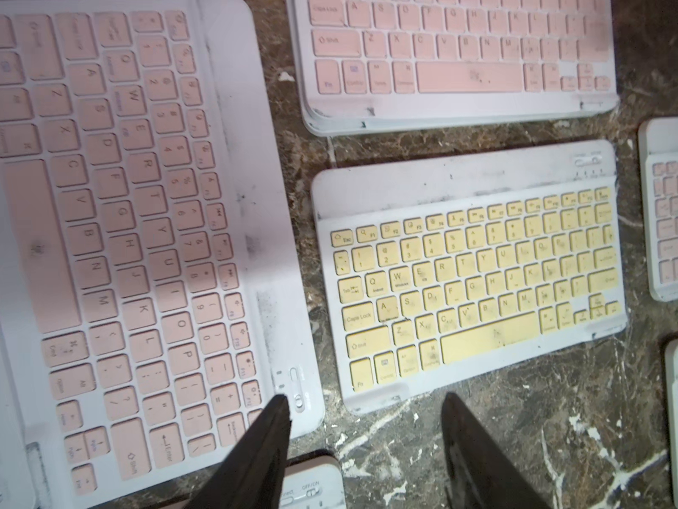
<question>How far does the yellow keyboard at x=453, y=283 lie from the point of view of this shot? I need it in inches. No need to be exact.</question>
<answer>8 in</answer>
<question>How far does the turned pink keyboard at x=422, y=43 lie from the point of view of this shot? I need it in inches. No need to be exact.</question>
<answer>7 in</answer>
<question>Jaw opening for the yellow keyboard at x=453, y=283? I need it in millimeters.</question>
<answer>104 mm</answer>
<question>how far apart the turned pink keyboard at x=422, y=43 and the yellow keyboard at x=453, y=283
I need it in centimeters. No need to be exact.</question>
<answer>15 cm</answer>
